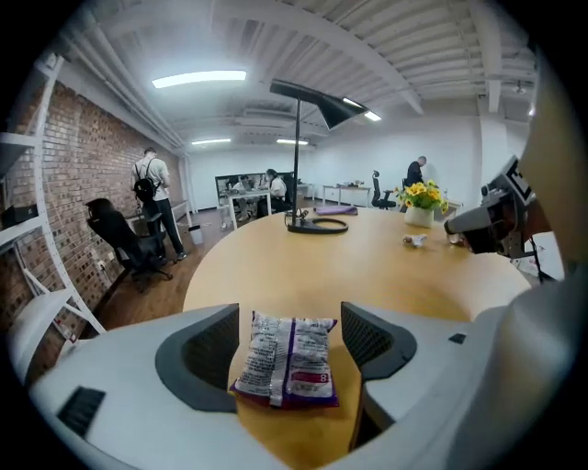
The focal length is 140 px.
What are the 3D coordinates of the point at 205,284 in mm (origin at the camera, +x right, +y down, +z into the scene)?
(-174, 100, 244)

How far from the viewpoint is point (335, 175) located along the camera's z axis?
4846 mm

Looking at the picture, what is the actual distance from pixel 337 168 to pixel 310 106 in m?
2.589

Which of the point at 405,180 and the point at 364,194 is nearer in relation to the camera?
the point at 405,180

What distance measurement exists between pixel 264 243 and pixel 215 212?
16.857 feet

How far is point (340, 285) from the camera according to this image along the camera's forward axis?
236 mm

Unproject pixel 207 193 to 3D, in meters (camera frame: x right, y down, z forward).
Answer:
(-3.339, -1.620, 4.859)

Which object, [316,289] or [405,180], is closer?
[316,289]

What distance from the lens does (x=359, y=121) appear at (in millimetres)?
3099

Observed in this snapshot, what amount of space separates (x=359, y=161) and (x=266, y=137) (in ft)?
11.801

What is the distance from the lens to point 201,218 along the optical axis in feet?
13.139

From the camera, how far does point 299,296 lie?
8.50 inches

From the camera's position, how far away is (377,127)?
9.466 feet

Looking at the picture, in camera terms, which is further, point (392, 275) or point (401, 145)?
point (401, 145)

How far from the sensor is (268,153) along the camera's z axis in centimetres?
540.4

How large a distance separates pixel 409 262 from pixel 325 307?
23.9 cm

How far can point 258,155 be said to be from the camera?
17.266ft

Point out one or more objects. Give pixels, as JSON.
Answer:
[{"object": "crinkled purple-and-white foil packet", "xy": [285, 367]}]
